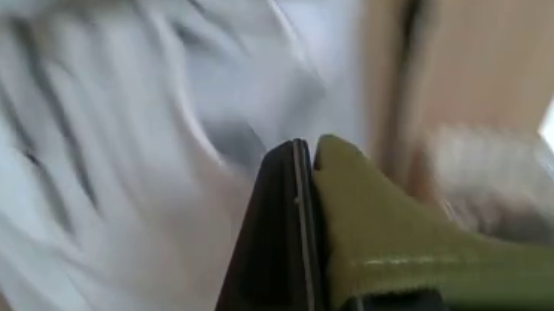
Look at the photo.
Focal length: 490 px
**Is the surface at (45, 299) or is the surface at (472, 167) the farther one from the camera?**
The surface at (472, 167)

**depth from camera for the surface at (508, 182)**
Around 93.3 cm

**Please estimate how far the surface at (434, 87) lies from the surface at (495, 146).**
Around 16.2 cm

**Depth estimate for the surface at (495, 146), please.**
Around 90.9 cm

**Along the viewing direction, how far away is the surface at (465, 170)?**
Around 94.4 cm

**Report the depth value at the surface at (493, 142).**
Around 90.5 cm

